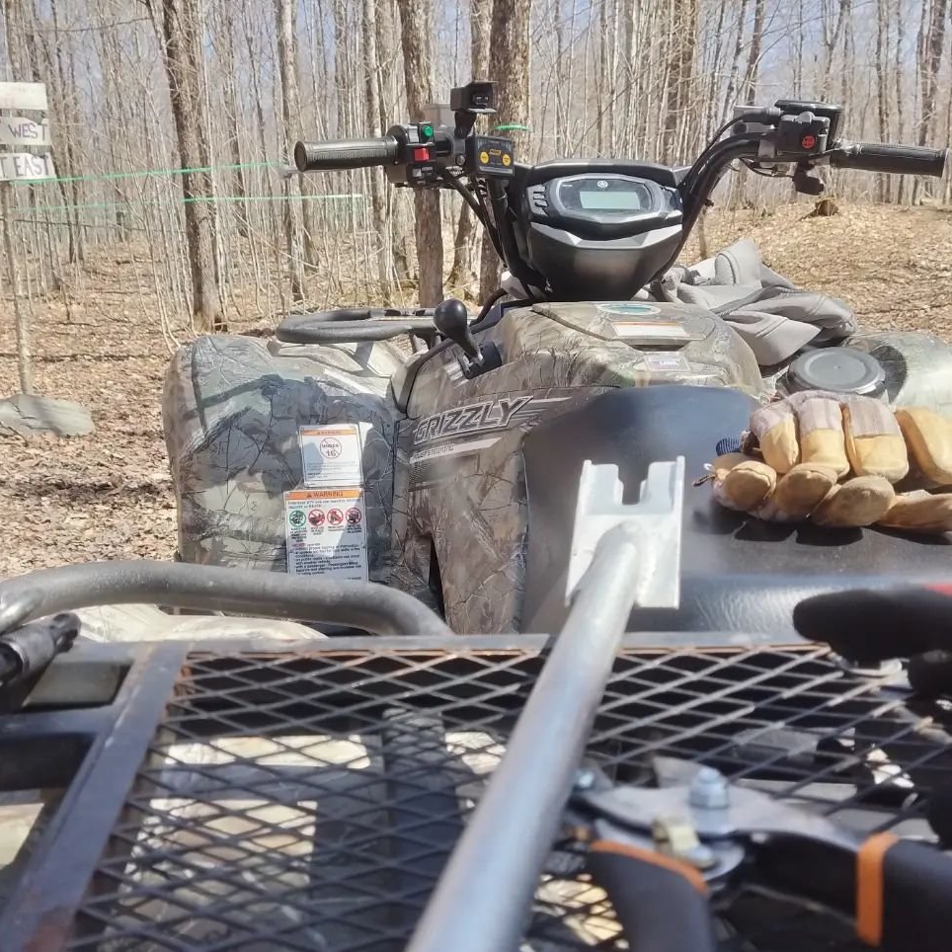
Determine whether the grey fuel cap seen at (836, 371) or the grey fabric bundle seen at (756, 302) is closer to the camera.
grey fuel cap
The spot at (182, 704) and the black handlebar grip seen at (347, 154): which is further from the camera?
black handlebar grip seen at (347, 154)
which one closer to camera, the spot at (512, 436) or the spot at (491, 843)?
spot at (491, 843)
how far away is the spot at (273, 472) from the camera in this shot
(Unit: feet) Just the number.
6.2
